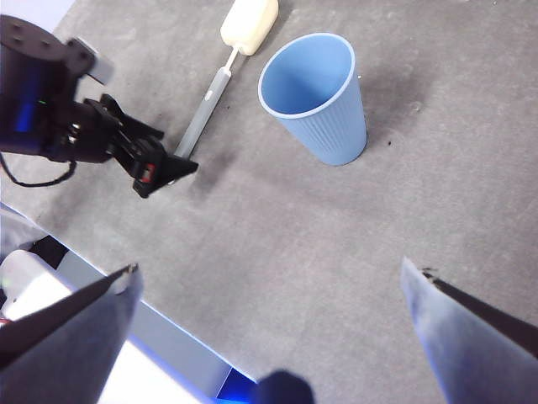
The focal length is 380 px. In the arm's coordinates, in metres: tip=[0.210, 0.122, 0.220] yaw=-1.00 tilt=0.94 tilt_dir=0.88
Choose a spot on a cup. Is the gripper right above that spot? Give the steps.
Cup: pixel (314, 97)
Where the gripper would land: (372, 352)
Error right in the picture ≈ -0.021 m
Error up in the picture ≈ 0.228 m
Picture right, in the arm's axes = (cos(yaw), sin(yaw)) = (cos(-1.00), sin(-1.00)) = (0.540, -0.841)
Picture up, in the arm's axes = (-sin(yaw), cos(yaw)) = (0.841, 0.540)
Move = error right × picture right + error up × picture up = -0.021 × (0.540, -0.841) + 0.228 × (0.841, 0.540) = (0.180, 0.141) m
Goal = tip + move = (0.210, 0.122) + (0.180, 0.141) = (0.390, 0.263) m
Length of the move = √(0.180² + 0.141²) = 0.229 m
Lined up (within 0.02 m)? 0.229 ≥ 0.02, so no
